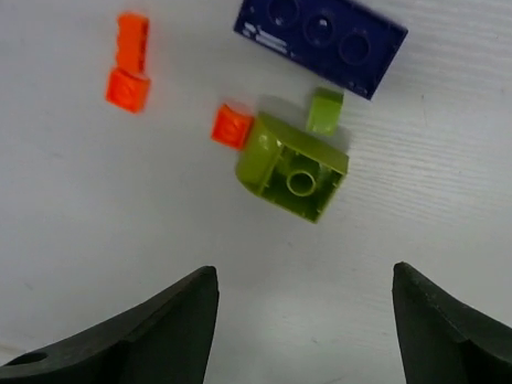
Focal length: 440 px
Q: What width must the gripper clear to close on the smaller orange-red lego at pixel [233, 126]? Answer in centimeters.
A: 1.7
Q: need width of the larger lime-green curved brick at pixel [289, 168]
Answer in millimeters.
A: 45
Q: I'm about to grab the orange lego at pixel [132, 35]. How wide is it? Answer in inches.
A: 0.5
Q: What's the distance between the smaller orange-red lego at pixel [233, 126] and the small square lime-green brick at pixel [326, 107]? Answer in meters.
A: 0.046
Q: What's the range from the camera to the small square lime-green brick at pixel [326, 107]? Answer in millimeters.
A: 186
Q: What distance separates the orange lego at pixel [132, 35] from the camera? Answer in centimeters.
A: 18.6
